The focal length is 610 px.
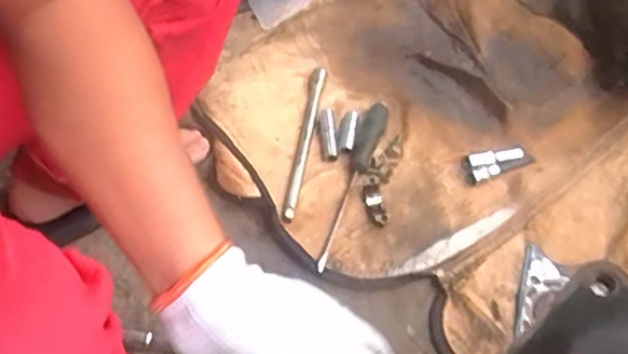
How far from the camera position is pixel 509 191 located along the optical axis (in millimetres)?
798

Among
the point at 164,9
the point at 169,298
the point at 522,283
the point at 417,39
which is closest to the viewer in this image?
the point at 169,298

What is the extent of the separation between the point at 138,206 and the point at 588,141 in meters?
0.666

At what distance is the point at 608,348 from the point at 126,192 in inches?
10.91

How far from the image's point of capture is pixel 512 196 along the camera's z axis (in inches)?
31.13

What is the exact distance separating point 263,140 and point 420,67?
27.8 centimetres

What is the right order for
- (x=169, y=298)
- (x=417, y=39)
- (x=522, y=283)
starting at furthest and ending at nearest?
1. (x=417, y=39)
2. (x=522, y=283)
3. (x=169, y=298)

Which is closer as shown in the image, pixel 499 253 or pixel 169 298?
pixel 169 298

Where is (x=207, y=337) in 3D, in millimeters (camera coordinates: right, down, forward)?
(-62, 94, 357)

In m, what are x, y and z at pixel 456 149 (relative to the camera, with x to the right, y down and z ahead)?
(0.195, -0.037, 0.830)

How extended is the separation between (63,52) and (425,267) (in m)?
0.492

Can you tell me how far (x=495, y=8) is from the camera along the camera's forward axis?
3.232 ft

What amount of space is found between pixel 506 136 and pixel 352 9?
12.74 inches

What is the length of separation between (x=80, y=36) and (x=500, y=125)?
24.51 inches

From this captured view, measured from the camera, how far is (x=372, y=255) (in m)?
0.738

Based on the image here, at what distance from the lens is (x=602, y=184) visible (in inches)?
31.28

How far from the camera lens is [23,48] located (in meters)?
0.381

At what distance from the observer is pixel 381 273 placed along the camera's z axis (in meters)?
0.725

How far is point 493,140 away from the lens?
0.835m

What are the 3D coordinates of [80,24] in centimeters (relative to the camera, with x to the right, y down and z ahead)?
(-14.6, -9.6, 38.1)

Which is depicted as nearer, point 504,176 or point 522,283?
point 522,283

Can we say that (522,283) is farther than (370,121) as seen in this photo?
No

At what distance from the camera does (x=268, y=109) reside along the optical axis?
0.843 m
